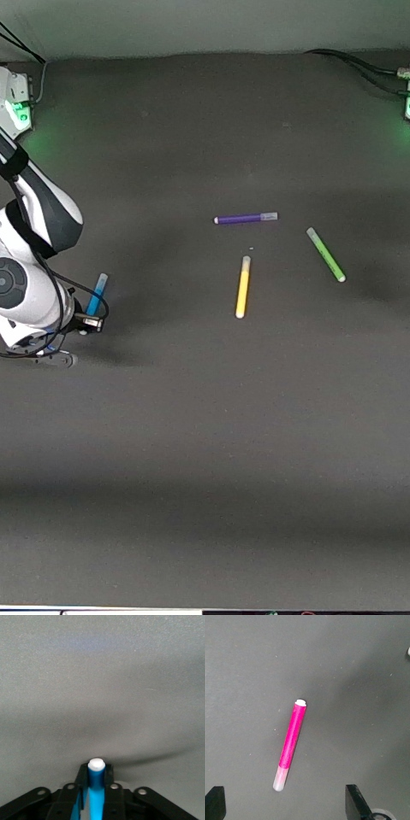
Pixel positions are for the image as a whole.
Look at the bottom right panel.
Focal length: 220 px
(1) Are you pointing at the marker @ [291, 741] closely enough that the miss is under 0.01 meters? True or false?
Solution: false
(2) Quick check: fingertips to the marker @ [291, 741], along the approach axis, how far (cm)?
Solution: 12.7
